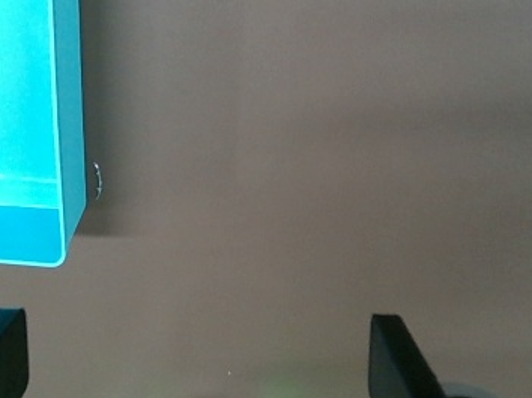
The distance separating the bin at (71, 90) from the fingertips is 17.2 in.
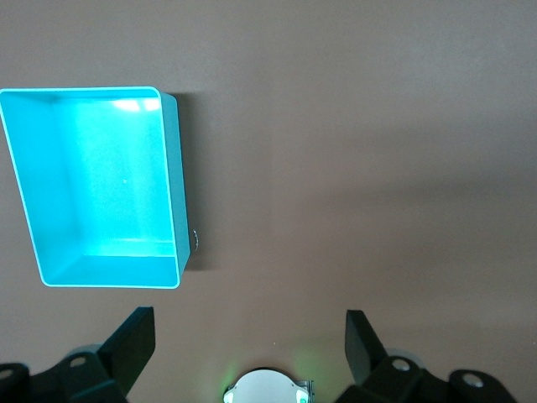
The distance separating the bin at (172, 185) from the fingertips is 16.4 in.
